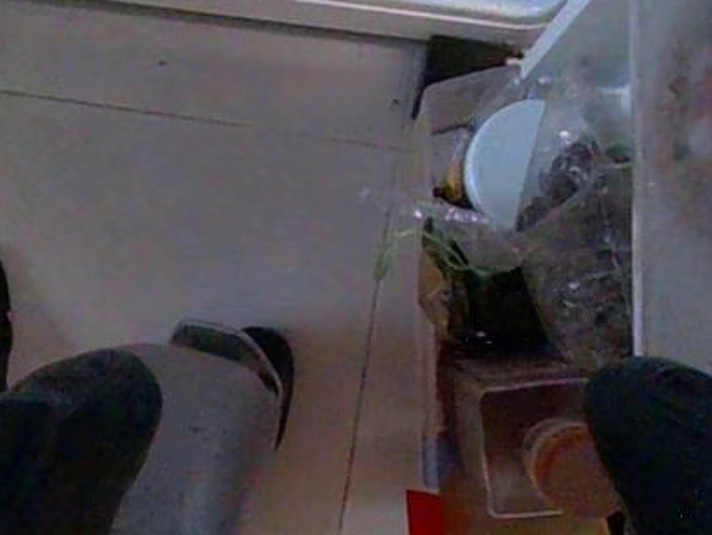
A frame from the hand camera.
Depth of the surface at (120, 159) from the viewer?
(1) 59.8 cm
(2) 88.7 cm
(1) 59.8 cm
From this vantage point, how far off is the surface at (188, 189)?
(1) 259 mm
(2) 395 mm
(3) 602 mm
(3) 602 mm
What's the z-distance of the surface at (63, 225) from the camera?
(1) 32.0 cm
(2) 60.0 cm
(2) 60.0 cm
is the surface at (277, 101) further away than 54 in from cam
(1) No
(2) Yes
(1) No
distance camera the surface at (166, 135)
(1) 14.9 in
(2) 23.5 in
(2) 23.5 in
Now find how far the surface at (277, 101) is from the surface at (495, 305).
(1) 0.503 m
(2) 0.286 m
(2) 0.286 m
